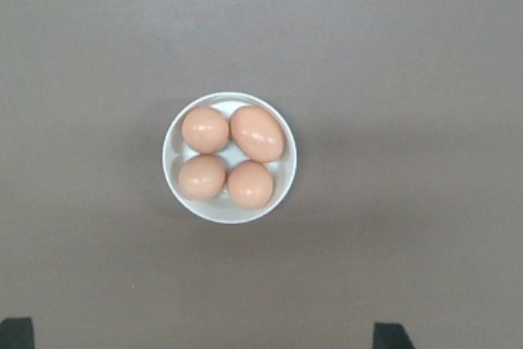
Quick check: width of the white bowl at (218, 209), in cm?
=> Around 12.0 cm across.
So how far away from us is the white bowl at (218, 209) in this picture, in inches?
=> Its depth is about 20.8 in.
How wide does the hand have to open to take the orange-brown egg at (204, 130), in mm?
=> Roughly 42 mm.
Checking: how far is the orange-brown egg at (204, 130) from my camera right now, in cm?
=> It's roughly 50.1 cm from the lens.
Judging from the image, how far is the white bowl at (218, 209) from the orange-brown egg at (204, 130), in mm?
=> It comes to 78 mm.
